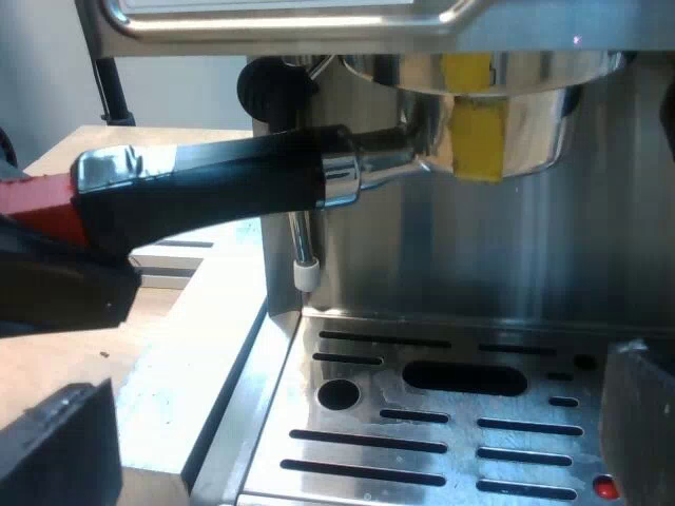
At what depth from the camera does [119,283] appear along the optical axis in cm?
18.9

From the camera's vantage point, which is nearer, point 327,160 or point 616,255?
point 327,160

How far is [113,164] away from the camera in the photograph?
0.190m

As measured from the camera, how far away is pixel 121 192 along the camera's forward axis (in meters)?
0.182

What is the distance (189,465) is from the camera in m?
0.275

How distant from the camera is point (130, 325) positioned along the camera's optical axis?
0.430 metres

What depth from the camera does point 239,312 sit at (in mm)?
353

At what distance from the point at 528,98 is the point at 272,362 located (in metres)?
0.184

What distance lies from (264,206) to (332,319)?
0.466ft

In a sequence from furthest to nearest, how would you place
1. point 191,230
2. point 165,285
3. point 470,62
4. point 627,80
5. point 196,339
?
point 165,285 → point 196,339 → point 627,80 → point 191,230 → point 470,62

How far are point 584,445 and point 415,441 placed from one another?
68mm

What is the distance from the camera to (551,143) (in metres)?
0.199

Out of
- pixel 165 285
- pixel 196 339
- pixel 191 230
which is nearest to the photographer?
pixel 191 230

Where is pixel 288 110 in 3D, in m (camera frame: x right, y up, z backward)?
(-0.024, 0.064, -0.269)

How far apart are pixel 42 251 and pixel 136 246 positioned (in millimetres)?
25

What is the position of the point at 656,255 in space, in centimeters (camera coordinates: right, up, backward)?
(13.8, 0.4, -29.1)

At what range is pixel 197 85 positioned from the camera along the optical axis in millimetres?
1188

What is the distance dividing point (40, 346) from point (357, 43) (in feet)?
1.149

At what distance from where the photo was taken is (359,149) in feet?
0.670

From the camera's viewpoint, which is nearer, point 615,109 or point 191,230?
point 191,230

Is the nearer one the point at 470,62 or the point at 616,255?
the point at 470,62

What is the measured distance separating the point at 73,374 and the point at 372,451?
0.220 meters

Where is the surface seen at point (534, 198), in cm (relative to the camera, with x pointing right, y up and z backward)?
(8.3, 2.9, -28.6)
